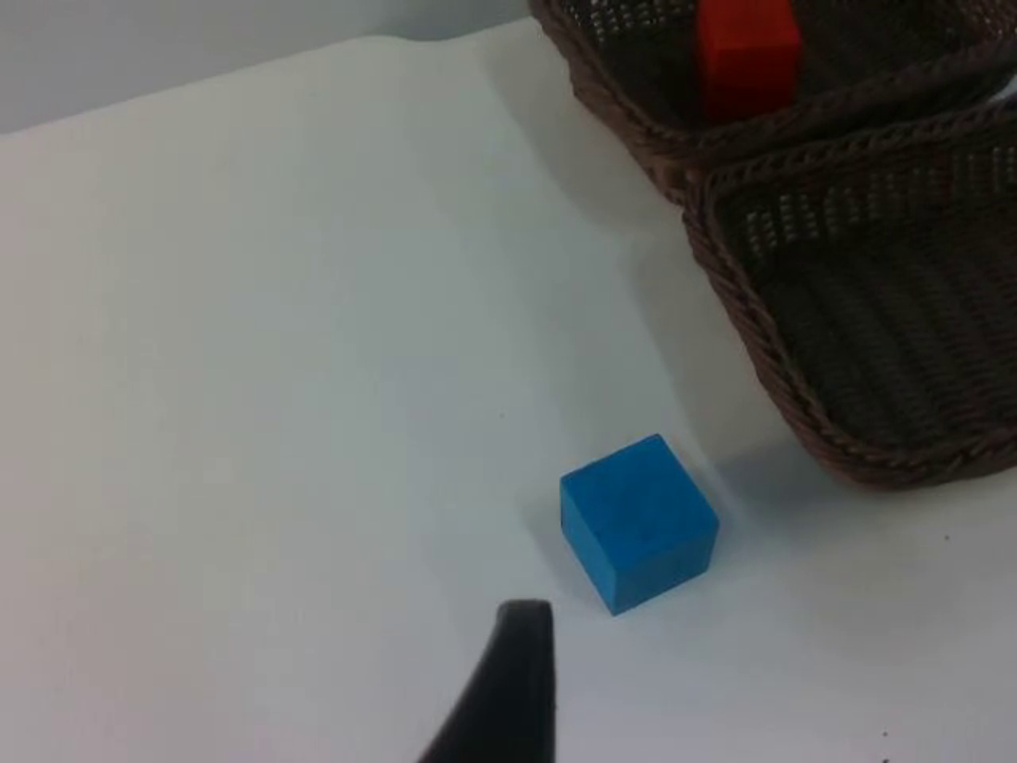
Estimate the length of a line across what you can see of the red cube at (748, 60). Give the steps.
Real size: about 5.5 cm
Edge pixels: (698, 60), (800, 60)
Size in pixels = 800 - 698 = 102 px
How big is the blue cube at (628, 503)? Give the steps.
Real size: about 6.6 cm
Edge pixels: (605, 457), (672, 588)
Size in pixels = sqrt((672 - 605)^2 + (588 - 457)^2) = 147 px
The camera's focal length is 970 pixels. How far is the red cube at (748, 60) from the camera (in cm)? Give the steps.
Depth = focal length * real size / size in pixels = 970 * 5.5 / 102 = 52.3 cm
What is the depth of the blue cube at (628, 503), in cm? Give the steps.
Depth = focal length * real size / size in pixels = 970 * 6.6 / 147 = 43.6 cm
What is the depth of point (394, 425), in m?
0.493
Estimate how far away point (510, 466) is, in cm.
47.6
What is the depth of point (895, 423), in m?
0.459
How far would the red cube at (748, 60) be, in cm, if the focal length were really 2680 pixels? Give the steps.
Depth = focal length * real size / size in pixels = 2680 * 5.5 / 102 = 144.5 cm
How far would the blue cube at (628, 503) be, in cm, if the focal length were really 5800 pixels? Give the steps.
Depth = focal length * real size / size in pixels = 5800 * 6.6 / 147 = 260.4 cm
